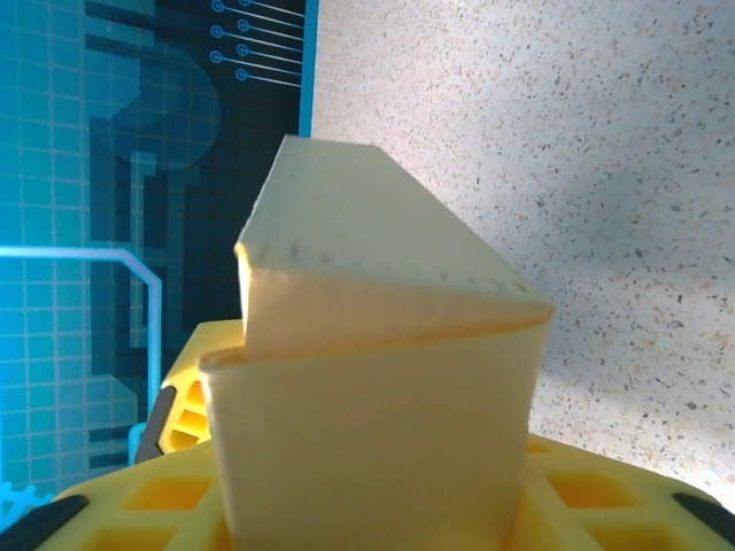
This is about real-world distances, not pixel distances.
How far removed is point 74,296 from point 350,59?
1.686 feet

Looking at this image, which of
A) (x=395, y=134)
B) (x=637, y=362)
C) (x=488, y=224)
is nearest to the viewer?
(x=637, y=362)

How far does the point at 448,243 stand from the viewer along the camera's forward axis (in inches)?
2.73

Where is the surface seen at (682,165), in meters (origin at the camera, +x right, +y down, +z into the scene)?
(0.145, -0.053, 0.205)

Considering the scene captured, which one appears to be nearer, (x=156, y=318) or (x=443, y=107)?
(x=443, y=107)

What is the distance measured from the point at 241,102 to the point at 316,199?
27.98 inches

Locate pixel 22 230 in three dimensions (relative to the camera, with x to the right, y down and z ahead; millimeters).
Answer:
(-477, -69, 611)

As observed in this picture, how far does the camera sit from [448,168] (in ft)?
1.20

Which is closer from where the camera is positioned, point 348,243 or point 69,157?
point 348,243

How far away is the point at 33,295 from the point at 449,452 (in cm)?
74.6

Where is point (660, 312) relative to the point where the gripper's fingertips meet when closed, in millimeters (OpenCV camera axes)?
(138, -19, 120)

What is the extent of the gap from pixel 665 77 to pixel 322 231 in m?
0.23

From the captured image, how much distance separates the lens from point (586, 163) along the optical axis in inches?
9.87

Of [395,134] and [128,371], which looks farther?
[128,371]

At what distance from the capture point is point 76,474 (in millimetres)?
682

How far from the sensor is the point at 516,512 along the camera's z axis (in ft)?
0.21

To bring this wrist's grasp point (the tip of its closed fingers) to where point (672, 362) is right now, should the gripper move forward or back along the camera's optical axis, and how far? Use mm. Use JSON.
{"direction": "forward", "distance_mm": 115}

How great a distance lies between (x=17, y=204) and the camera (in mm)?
606

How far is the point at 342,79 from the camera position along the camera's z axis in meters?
0.56

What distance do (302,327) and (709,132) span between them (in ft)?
0.73

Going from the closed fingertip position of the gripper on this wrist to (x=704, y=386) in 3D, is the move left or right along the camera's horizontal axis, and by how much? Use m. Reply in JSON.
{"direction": "right", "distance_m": 0.147}

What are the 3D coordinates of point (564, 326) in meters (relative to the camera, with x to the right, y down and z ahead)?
(0.115, 0.027, 0.263)

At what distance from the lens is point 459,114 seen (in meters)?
0.35

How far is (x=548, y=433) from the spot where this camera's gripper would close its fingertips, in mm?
217

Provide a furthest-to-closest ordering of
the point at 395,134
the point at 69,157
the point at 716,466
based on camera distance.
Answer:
1. the point at 69,157
2. the point at 395,134
3. the point at 716,466

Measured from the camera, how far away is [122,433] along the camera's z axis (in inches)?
27.70

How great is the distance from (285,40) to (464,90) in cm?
49.3
